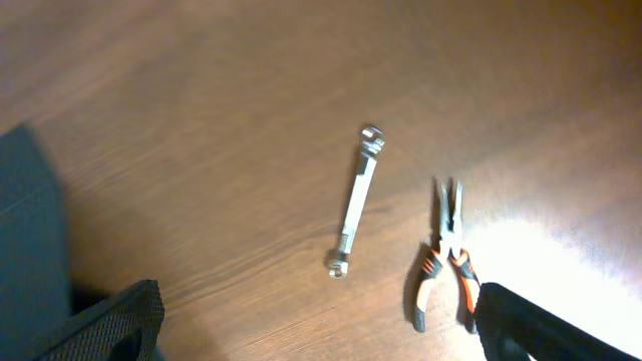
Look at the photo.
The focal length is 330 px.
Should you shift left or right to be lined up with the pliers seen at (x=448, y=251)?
Right.
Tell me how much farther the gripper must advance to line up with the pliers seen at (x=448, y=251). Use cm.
22 cm.
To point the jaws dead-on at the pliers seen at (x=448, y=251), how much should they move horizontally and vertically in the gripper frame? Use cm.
14 cm to the right, 15 cm down.
